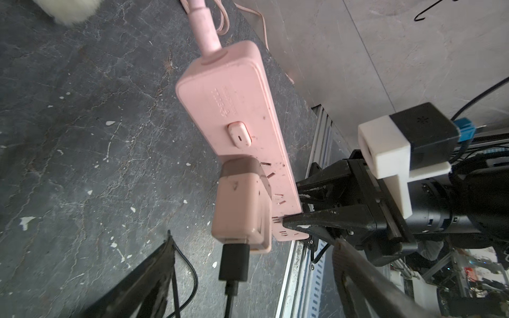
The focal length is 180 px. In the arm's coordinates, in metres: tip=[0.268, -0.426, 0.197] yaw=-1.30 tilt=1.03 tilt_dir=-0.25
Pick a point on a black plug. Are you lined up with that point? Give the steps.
Black plug: pixel (233, 261)
Going straight down, the gripper lands at: (253, 252)
Error right in the image ≈ -0.013 m
Error up in the image ≈ -0.003 m
Image right, in the arm's axes = (cos(yaw), sin(yaw)) = (cos(-1.30), sin(-1.30)) = (0.267, -0.964)
Image up, in the arm's axes = (-sin(yaw), cos(yaw)) = (0.964, 0.267)
Move = error right × image right + error up × image up = -0.013 × (0.267, -0.964) + (-0.003) × (0.964, 0.267) = (-0.006, 0.012) m
Target = tip + move = (0.268, -0.426) + (-0.006, 0.012) = (0.262, -0.414) m
Length of the move = √((-0.006)² + 0.012²) = 0.013 m
Lined up (within 0.02 m)? 0.013 < 0.02, so yes
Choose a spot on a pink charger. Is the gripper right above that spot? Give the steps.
Pink charger: pixel (239, 210)
Going straight down, the gripper lands at: (253, 252)
Error right in the image ≈ -0.013 m
Error up in the image ≈ 0.020 m
Image right, in the arm's axes = (cos(yaw), sin(yaw)) = (cos(-1.30), sin(-1.30)) = (0.267, -0.964)
Image up, in the arm's axes = (-sin(yaw), cos(yaw)) = (0.964, 0.267)
Move = error right × image right + error up × image up = -0.013 × (0.267, -0.964) + 0.020 × (0.964, 0.267) = (0.016, 0.018) m
Target = tip + move = (0.268, -0.426) + (0.016, 0.018) = (0.284, -0.408) m
Length of the move = √(0.016² + 0.018²) = 0.024 m
Lined up (within 0.02 m)? 0.024 ≥ 0.02, so no
